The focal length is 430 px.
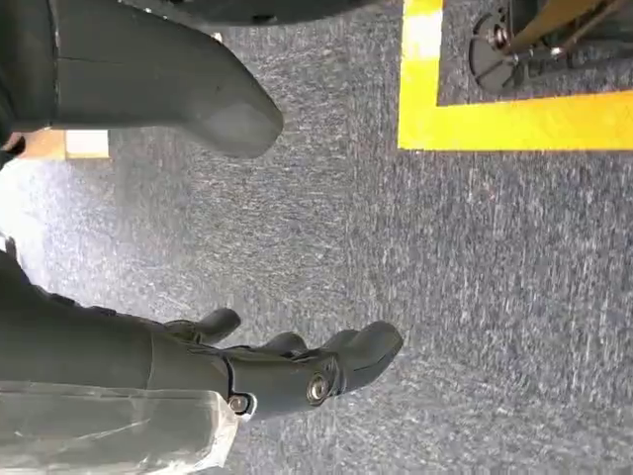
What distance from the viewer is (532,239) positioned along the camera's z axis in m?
0.565

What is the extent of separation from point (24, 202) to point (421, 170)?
8.631 ft

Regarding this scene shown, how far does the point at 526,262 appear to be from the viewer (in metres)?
0.574

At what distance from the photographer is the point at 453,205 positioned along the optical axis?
631 mm

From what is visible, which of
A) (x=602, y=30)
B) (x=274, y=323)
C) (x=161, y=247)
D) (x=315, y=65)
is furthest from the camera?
(x=161, y=247)

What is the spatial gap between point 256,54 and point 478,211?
1.813 feet

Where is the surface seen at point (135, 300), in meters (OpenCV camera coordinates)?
(-0.634, 0.221, 1.454)

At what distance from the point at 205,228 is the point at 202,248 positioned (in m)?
0.060

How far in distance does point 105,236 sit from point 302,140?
110.3 cm

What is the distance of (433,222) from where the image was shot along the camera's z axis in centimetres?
65.5

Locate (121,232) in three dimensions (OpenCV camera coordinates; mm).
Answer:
(-692, -19, 1462)

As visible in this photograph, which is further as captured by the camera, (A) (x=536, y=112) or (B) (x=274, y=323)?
(B) (x=274, y=323)

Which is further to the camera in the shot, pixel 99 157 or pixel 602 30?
pixel 99 157

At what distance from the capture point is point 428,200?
65.7 centimetres

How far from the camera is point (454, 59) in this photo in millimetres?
606

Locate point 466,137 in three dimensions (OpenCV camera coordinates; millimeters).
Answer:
(205, -138, 606)

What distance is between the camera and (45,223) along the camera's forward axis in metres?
2.149

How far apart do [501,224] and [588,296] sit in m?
0.130

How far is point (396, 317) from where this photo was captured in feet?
2.374

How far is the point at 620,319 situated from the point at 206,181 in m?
0.857

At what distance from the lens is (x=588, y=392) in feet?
1.790

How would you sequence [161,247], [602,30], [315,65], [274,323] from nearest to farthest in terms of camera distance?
[602,30]
[315,65]
[274,323]
[161,247]
